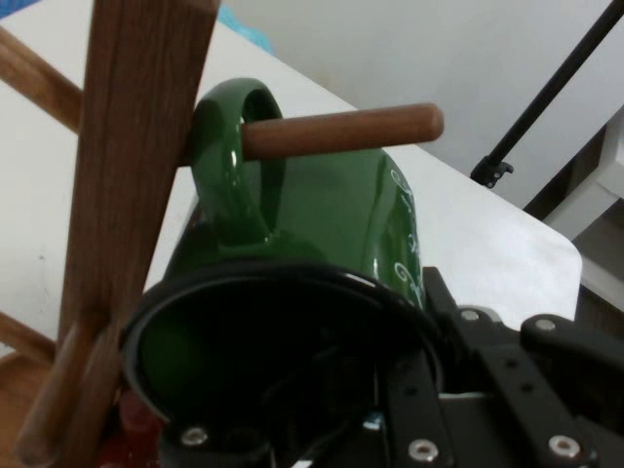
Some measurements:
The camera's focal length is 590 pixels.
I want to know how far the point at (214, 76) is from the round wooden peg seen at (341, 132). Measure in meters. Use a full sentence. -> The direct distance between the point at (214, 76) and the round wooden peg seen at (341, 132) works out to 0.481 meters.
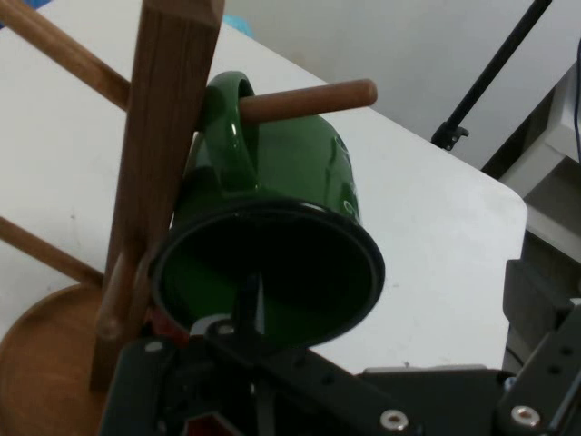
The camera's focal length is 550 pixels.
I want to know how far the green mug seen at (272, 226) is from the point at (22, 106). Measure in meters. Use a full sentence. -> The direct distance between the green mug seen at (272, 226) and the point at (22, 106) works out to 0.345 meters.
